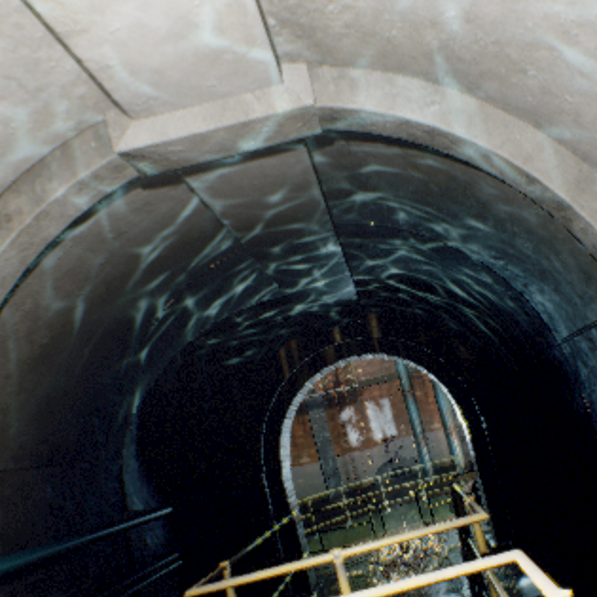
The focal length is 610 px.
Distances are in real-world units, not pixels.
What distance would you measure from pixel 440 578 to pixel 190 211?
344cm

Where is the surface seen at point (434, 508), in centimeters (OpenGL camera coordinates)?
(478, -740, -1998)

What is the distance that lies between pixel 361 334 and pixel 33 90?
7.46m

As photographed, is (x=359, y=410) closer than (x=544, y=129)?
No

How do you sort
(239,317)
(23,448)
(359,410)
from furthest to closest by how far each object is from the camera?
(359,410) → (239,317) → (23,448)

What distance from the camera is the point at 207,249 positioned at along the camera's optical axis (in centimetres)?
565

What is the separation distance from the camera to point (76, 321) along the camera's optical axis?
491 cm

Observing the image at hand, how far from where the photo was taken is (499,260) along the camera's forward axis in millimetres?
5226

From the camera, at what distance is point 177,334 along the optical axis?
6.58 m

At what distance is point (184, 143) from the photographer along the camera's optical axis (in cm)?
354

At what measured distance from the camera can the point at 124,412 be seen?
6123mm

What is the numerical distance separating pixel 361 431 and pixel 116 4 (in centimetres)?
2293

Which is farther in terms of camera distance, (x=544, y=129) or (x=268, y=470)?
(x=268, y=470)

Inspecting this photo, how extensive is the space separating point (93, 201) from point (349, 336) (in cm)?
681

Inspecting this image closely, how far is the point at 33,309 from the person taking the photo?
14.5 ft

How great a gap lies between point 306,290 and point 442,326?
3.02 m

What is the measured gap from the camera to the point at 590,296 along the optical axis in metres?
4.12

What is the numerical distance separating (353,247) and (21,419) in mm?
3502

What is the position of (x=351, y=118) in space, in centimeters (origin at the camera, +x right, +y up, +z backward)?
(32, 97, -350)

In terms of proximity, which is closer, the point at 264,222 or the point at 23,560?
the point at 23,560

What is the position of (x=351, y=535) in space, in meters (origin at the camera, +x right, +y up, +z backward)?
(1.84, -8.13, -19.82)

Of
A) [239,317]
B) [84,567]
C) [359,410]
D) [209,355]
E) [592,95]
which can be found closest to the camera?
[592,95]

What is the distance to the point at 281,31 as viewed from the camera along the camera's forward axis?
3197 mm
